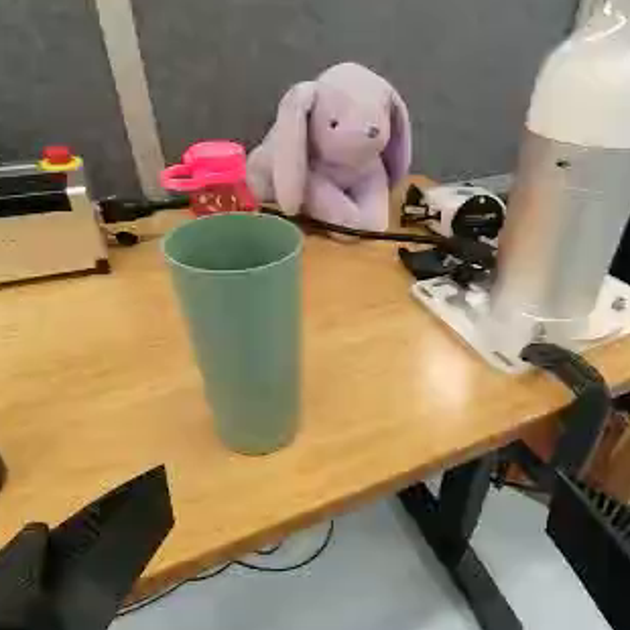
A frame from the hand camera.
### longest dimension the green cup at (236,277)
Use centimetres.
I'd guess 16.9 cm.

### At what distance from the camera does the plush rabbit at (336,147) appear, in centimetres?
Its depth is about 60.4 cm.

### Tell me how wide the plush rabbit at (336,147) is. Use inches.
The plush rabbit at (336,147): about 7.7 in.

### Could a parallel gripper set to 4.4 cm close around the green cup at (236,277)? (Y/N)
N

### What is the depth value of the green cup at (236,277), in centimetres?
Approximately 27.0 cm.

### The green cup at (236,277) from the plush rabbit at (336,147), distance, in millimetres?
approx 405 mm

